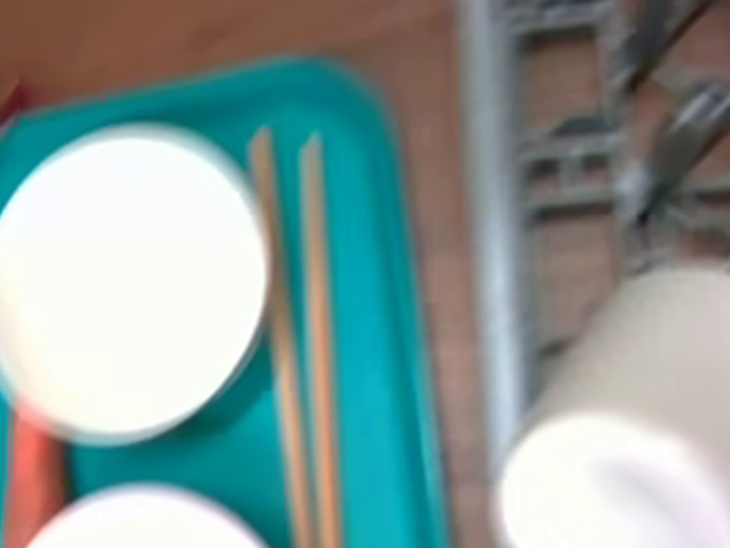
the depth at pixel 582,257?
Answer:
Depth: 35.6 centimeters.
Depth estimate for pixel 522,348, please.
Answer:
Roughly 25.3 centimeters.
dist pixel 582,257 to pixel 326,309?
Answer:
The distance is about 10.2 centimeters.
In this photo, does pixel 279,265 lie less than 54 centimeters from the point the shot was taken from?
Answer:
yes
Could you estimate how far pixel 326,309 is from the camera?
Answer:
Estimated at 36.6 centimeters.
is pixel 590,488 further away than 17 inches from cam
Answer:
no
